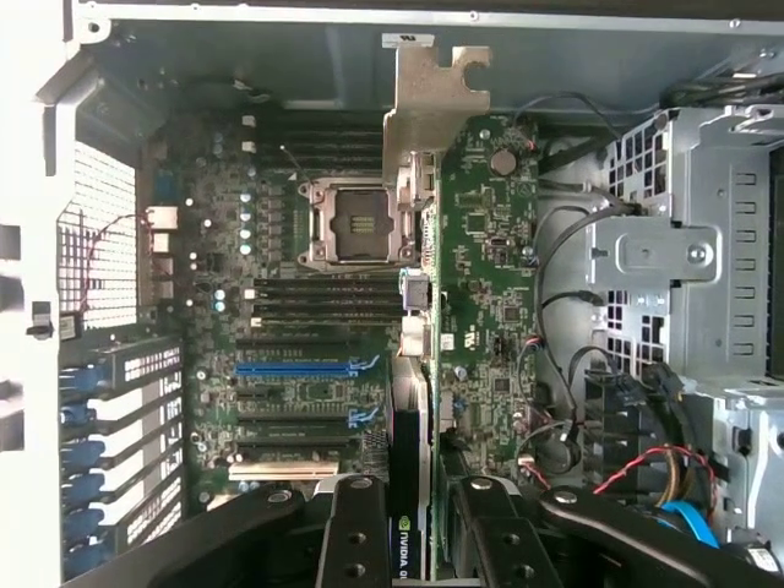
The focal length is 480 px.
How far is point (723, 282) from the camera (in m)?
0.318
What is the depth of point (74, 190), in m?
0.249
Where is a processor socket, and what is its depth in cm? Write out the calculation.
Position in the image: (360, 229)
Edge pixels: (310, 224), (413, 224)
Size in the image = 413 - 310 = 103 px
True size ≈ 8.2 cm
Depth = focal length × true size / size in the image = 480 × 8.2 / 103 = 38.2 cm
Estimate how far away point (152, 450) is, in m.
0.332
